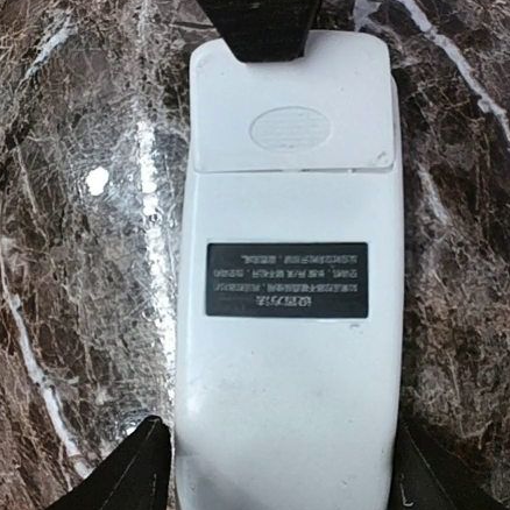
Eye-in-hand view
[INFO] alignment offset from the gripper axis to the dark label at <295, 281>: 0.003 m to the right, then 0.040 m up
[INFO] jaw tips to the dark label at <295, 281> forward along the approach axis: 0.013 m
